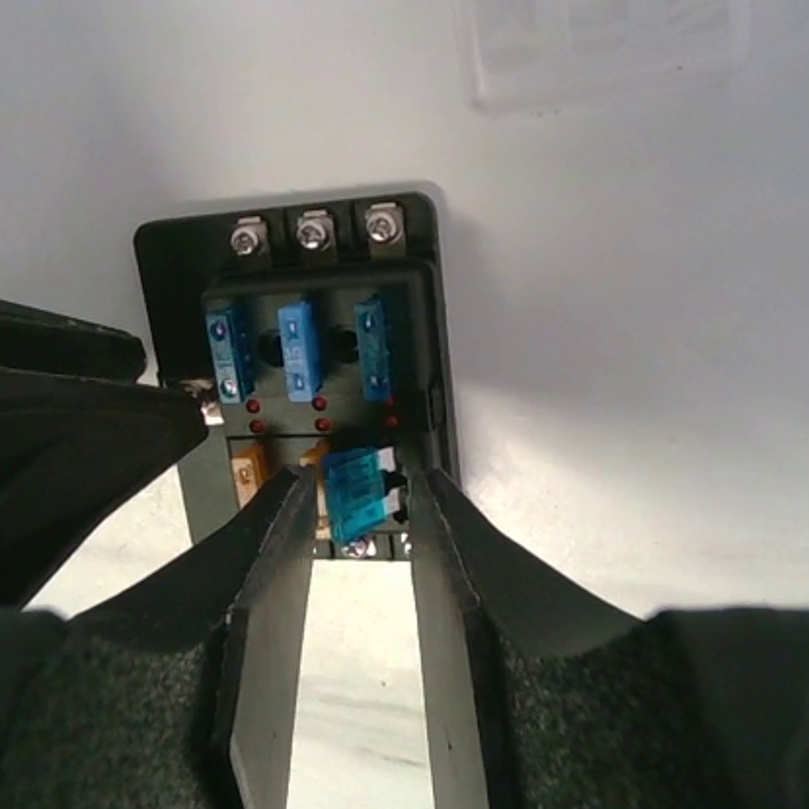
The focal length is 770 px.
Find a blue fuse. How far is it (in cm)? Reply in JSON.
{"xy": [299, 336], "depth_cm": 14.8}
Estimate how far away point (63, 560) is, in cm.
15.2
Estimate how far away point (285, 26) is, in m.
0.159
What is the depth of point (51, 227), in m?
0.187
